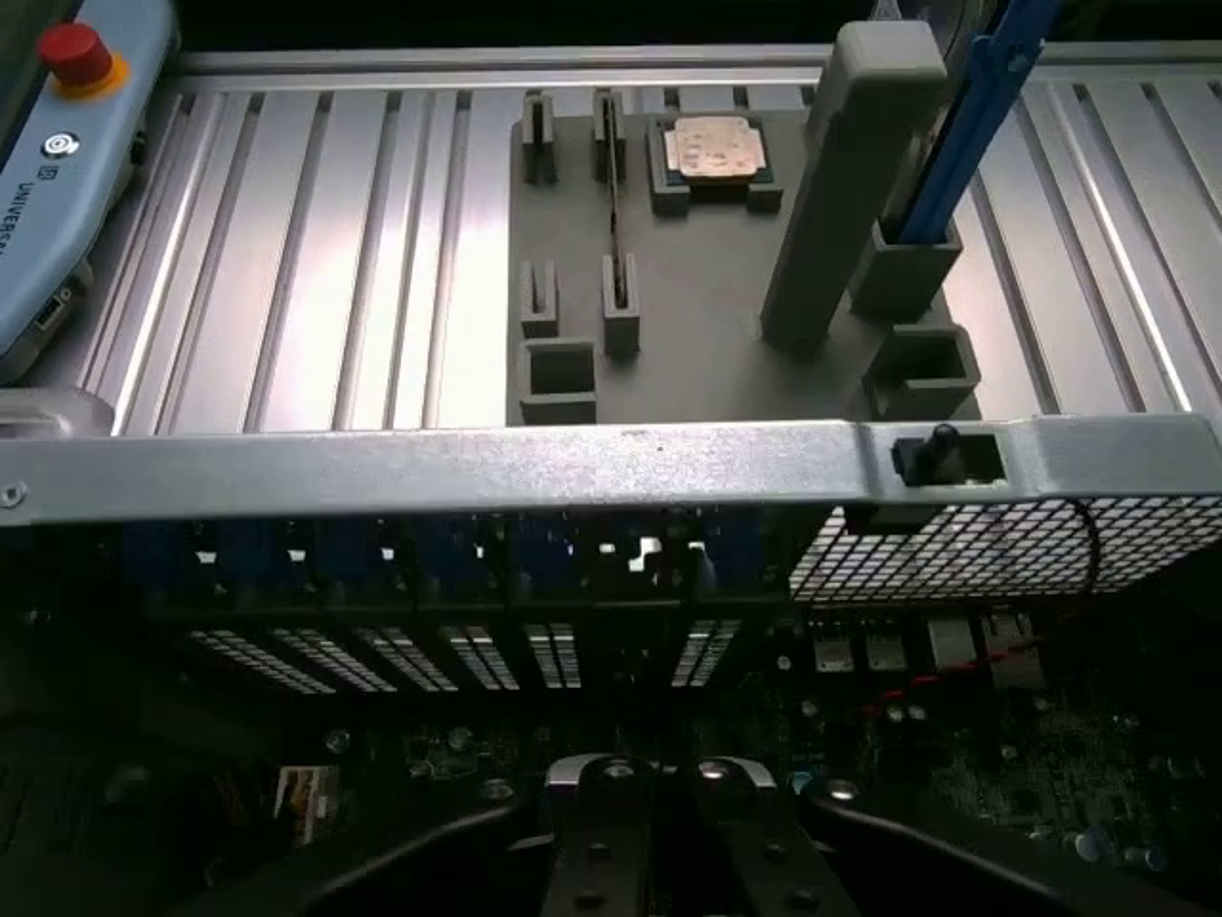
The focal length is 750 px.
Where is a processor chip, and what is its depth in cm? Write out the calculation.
Position in the image: (711, 148)
Edges: (667, 150), (762, 146)
Apparent span = √((762 − 667)² + (150 − 146)²) = 95 px
Actual span ≈ 5.0 cm
Distance from the camera = focal length × actual span ÷ apparent span = 750 × 5.0 ÷ 95 = 39.5 cm
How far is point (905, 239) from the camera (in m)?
0.331
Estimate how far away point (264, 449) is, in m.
0.136
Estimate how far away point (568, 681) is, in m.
0.239
